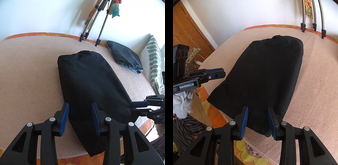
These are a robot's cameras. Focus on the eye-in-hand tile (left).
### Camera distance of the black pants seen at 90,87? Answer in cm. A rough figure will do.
I'd estimate 18 cm.

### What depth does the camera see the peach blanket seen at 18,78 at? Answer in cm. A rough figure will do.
Depth: 15 cm.

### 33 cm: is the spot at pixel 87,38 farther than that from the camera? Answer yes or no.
yes

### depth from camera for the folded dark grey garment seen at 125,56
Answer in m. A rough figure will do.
Roughly 0.40 m.

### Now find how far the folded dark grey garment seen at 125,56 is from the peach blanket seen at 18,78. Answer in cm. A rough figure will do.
Looks like 51 cm.

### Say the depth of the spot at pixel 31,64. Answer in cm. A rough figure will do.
Estimated at 19 cm.

